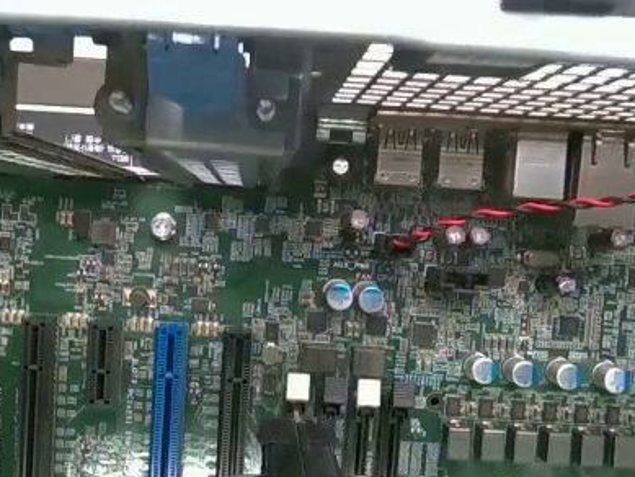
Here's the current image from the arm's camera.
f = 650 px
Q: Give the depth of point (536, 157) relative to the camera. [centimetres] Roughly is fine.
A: Around 18 centimetres
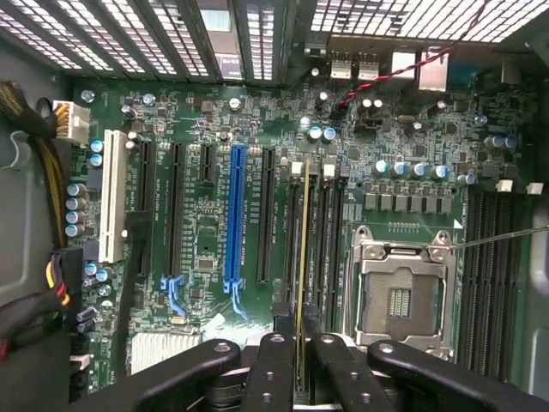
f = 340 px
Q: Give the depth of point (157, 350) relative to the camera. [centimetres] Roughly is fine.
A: Around 22 centimetres
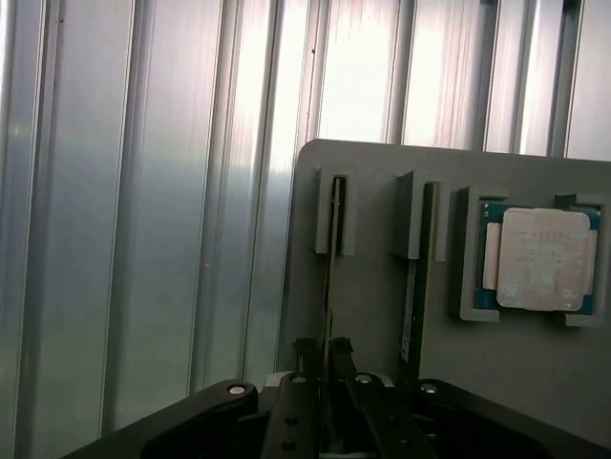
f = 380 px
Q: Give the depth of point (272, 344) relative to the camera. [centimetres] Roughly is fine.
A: Around 18 centimetres
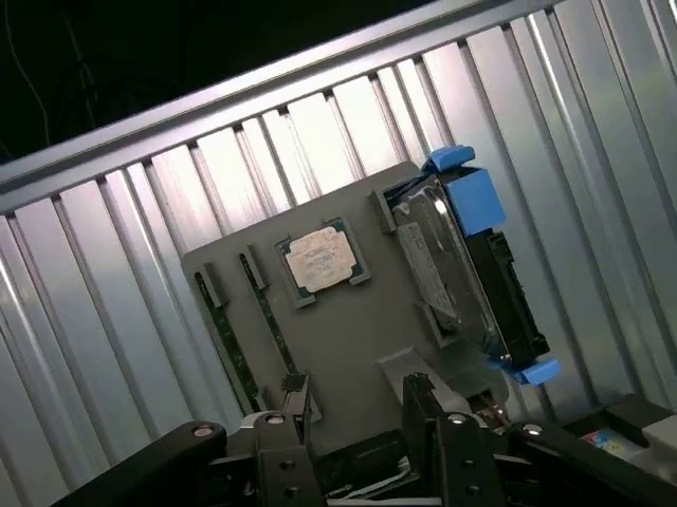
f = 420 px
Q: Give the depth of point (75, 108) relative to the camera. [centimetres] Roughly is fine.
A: Around 111 centimetres
